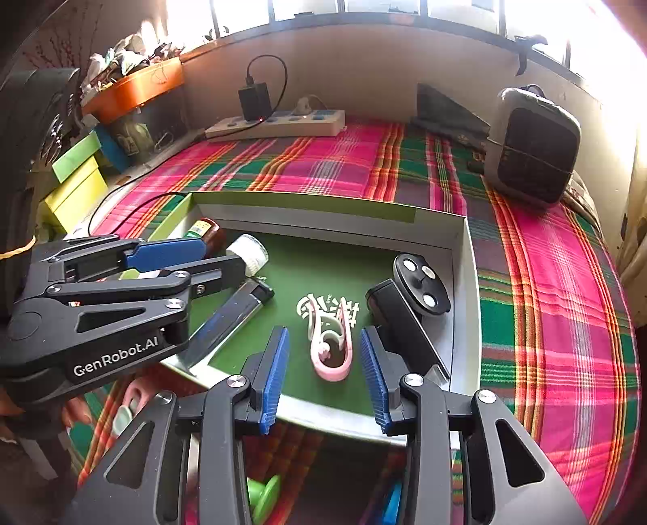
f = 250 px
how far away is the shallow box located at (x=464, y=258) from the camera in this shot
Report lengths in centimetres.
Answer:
14.4 cm
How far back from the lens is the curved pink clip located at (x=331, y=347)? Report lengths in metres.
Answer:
0.132 m
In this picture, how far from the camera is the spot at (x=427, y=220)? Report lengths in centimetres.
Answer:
16.4 cm
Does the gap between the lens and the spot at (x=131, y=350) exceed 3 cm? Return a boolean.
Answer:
true
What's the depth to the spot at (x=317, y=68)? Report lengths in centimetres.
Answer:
34.1 cm
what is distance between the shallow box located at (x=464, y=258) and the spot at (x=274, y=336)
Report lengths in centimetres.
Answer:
12.6 cm
